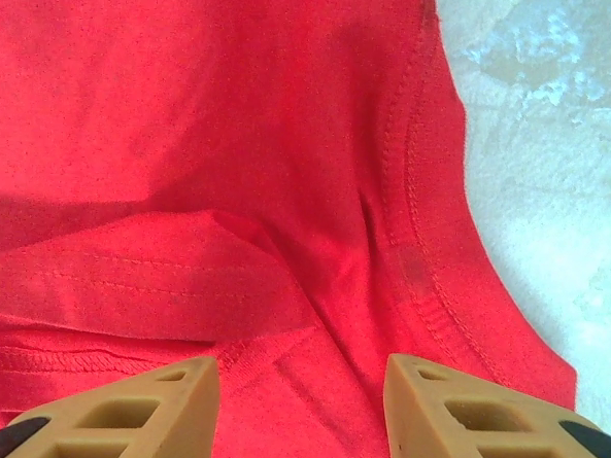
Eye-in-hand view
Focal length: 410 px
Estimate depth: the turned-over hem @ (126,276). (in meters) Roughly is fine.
0.12 m
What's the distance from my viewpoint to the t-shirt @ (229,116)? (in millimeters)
122 mm
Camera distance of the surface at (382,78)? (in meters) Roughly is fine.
0.11 m
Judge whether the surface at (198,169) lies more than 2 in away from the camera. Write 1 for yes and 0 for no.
1
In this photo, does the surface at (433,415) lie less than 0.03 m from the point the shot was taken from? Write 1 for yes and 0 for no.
0
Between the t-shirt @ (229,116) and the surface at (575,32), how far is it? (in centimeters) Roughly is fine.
10 cm
